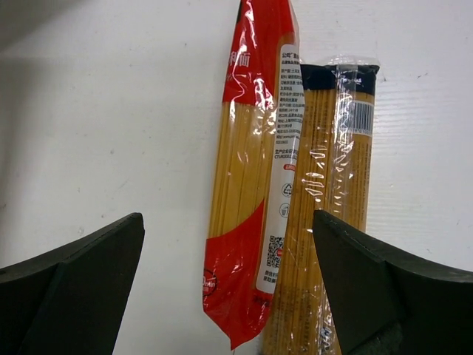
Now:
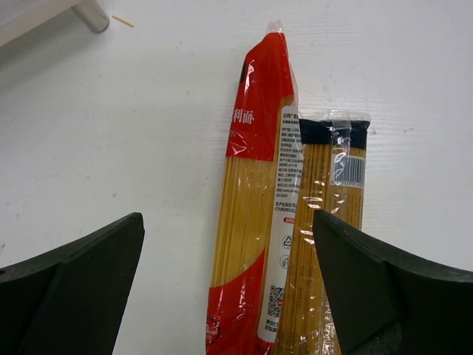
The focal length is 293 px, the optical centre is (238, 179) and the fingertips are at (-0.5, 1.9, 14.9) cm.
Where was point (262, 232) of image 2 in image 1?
[261, 182]
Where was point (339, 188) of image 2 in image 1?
[344, 136]
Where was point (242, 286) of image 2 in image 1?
[240, 238]
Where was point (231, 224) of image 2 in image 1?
[228, 173]
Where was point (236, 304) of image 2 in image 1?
[233, 256]
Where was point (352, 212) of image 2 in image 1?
[359, 161]
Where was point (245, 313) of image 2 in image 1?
[243, 266]
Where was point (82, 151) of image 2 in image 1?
[78, 110]
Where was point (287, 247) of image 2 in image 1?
[287, 195]
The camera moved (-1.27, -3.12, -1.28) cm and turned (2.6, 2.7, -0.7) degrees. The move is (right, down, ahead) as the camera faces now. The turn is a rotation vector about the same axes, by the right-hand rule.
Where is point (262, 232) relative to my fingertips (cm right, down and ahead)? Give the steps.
Same point in image 1: (261, 182)
Lens distortion: small
Corrected for the turn = (261, 182) rotated by (-2.6, -2.7, 0.7) degrees = (247, 195)
Parallax in y = 195 - 232 = -37 px
Pixels from centre = 195 - 179 = 16 px
Depth = (focal length * move down - pixels from centre * move ahead) / parallax = (293 * (-3.12) - 16 * (-1.28)) / (-37) = (-914.16 - (-20.48)) / (-37) = -893.68 / (-37) = 24.2 cm
Right of the camera = (x - centre x) * depth / focal length = (262 - 238) * 24.2 / 293 = 2.0 cm
Down from the camera = (y - centre y) * depth / focal length = (232 - 179) * 24.2 / 293 = 4.4 cm
From the fingertips = (right, down, depth) - fingertips = (2.0, 4.4, 24.2) - (-0.5, 1.9, 14.9) = (2.5, 2.5, 9.3) cm
Is that point where the fingertips would close? no
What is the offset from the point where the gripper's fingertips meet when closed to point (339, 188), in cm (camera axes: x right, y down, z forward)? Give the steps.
Same point in image 1: (344, 136)
Lens distortion: small
Corrected for the turn = (344, 136) rotated by (-2.6, -2.7, 0.7) degrees = (329, 151)
Parallax in y = 151 - 188 = -37 px
Pixels from centre = 151 - 179 = -28 px
Depth = (focal length * move down - pixels from centre * move ahead) / parallax = (293 * (-3.12) - (-28) * (-1.28)) / (-37) = (-914.16 - 35.84) / (-37) = -950 / (-37) = 25.7 cm
Right of the camera = (x - centre x) * depth / focal length = (339 - 238) * 25.7 / 293 = 8.9 cm
Down from the camera = (y - centre y) * depth / focal length = (188 - 179) * 25.7 / 293 = 0.8 cm
From the fingertips = (right, down, depth) - fingertips = (8.9, 0.8, 25.7) - (-0.5, 1.9, 14.9) = (9.4, -1.1, 10.8) cm
Is that point where the fingertips would close? no
